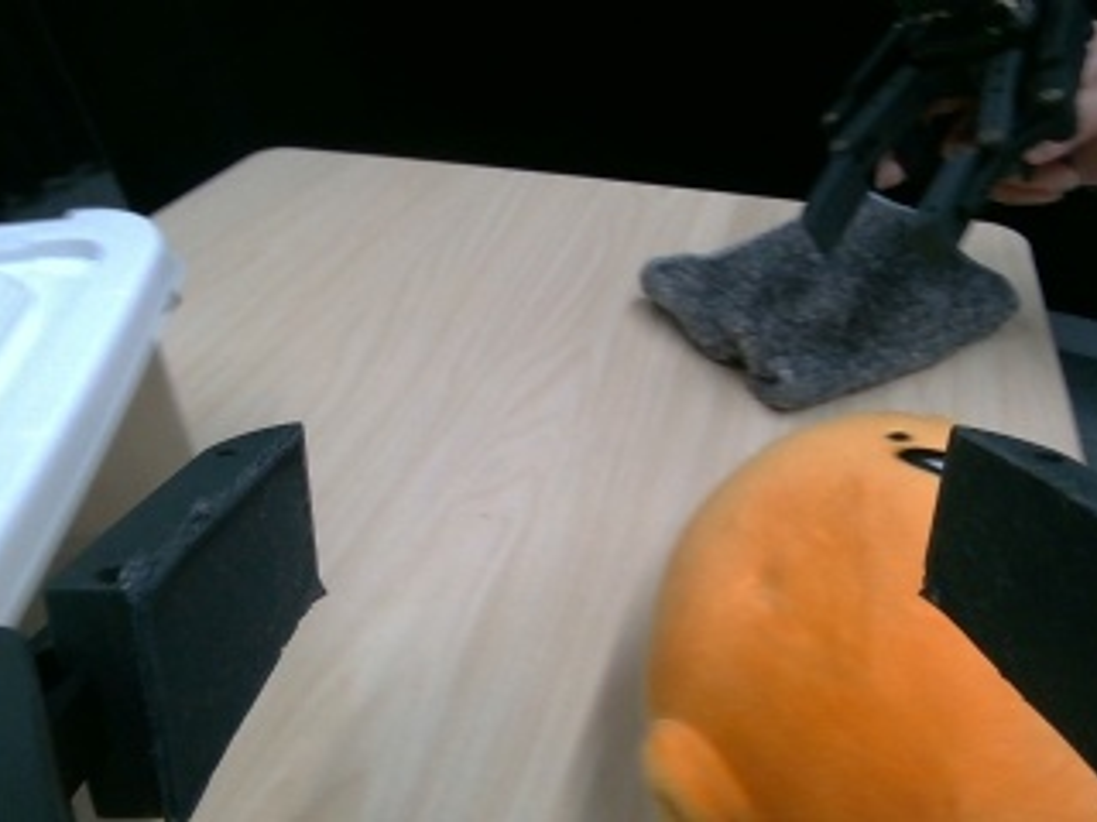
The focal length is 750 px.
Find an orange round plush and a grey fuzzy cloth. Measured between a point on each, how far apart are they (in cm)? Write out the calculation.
Orange round plush: at (834, 710), depth: about 15.2 cm
Grey fuzzy cloth: at (831, 320), depth: about 36.5 cm
Difference in the image plane: about 13.3 cm
Depth difference = 36.5 - 15.2 = 21.3 cm
Total distance = sqrt(difference in the image plane^2 + depth difference^2) = sqrt(13.3^2 + 21.3^2) = 25.1 cm
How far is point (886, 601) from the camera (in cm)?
16.0
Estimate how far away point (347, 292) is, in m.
0.455
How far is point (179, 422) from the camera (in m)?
0.279
